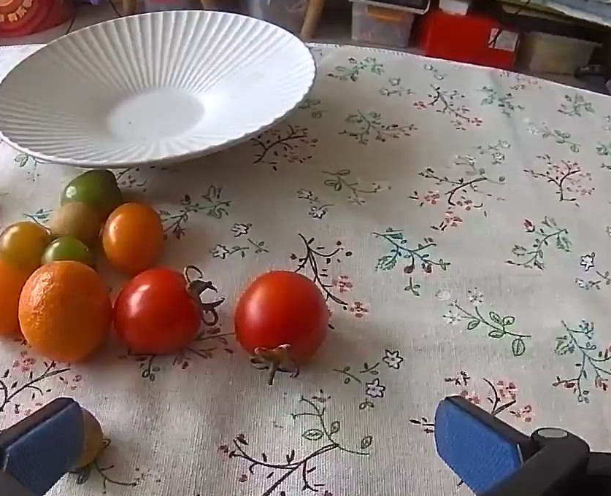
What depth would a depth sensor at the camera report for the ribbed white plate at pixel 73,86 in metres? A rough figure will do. 0.34 m.
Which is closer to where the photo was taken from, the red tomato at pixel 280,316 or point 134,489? Point 134,489.
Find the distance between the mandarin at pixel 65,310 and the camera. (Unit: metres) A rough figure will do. 0.20 m.
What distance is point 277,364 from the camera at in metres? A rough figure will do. 0.21 m.
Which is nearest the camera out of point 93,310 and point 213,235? Point 93,310.
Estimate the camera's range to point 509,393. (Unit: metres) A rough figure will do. 0.22 m.
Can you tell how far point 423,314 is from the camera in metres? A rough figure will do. 0.25 m.
